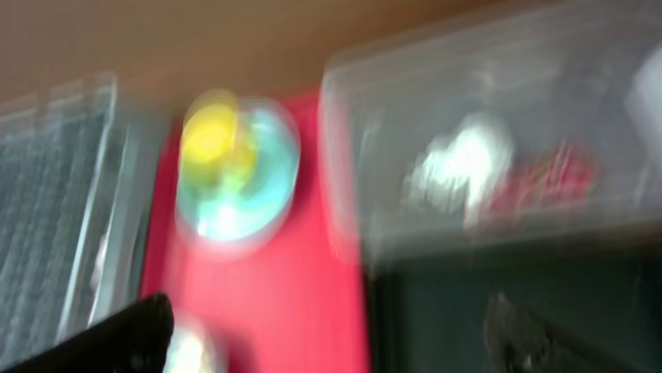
1. Determine the additional camera distance of pixel (x=495, y=104) over pixel (x=637, y=260). Give it in millimetres. No need to be exact.
I'd say 96mm.
2. Work out which of pixel (x=637, y=166) and pixel (x=20, y=86) is closer to the camera.
Pixel (x=637, y=166) is the nearer one.
3. So how far away from us is pixel (x=167, y=144) in this picture in millimetres? No need to be exact.
Estimated at 544mm.
4. In this picture, how far from the camera is pixel (x=81, y=336) in millimetres? No need to be exact.
Roughly 66mm from the viewpoint.
5. Is pixel (x=391, y=356) out past 100mm from the camera? (Y/N)
Y
